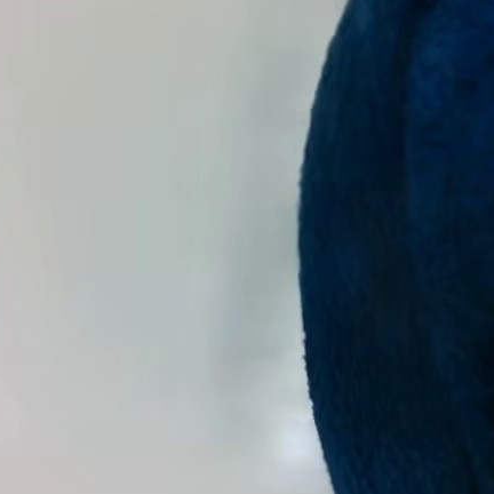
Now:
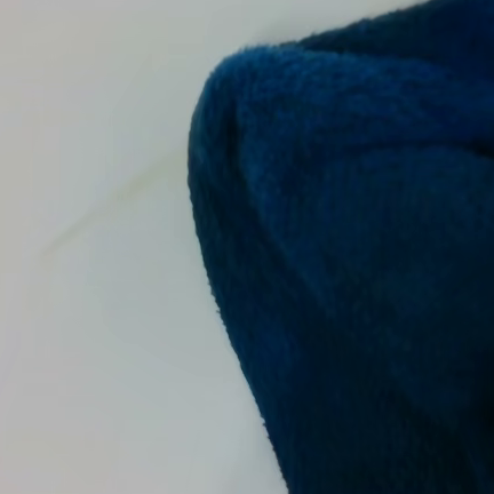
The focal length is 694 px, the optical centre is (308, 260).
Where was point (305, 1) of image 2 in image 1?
out of view
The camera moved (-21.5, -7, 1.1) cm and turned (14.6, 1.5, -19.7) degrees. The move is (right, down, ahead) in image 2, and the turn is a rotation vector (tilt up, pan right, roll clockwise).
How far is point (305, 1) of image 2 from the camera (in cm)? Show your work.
Match in image 1: out of view, so can't triangulate
Depth by eye ~ 13.7 cm
